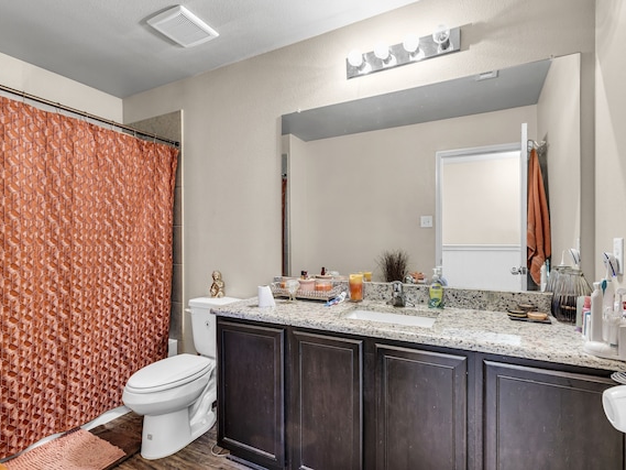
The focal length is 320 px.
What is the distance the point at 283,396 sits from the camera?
1.57 metres

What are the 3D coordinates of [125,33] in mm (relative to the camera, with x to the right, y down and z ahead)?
(-1180, -1275, 2097)

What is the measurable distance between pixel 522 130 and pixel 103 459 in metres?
2.84

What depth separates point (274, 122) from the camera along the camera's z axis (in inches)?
89.3

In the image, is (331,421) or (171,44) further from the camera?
(171,44)

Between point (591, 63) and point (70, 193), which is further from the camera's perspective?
point (70, 193)

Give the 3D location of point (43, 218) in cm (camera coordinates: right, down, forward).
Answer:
(-156, -10, 194)

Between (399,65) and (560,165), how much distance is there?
995 mm

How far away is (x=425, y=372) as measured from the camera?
49.0 inches

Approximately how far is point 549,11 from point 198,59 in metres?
2.18

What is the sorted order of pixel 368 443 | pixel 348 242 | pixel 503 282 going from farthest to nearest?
pixel 348 242 → pixel 503 282 → pixel 368 443

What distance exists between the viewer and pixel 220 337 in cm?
178

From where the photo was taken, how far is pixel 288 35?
6.91 feet

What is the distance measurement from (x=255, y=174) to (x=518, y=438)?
2040 mm

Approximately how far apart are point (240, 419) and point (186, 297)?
129cm

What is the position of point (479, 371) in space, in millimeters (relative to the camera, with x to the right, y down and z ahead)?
(611, 501, 1158)

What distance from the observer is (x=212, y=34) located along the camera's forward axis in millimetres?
2071

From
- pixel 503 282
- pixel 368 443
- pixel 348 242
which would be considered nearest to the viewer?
pixel 368 443

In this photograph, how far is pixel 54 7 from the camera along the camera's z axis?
6.11 feet

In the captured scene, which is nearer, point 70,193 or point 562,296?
point 562,296

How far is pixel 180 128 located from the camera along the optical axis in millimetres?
2721

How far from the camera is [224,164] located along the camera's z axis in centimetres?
250

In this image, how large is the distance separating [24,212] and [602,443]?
2765mm
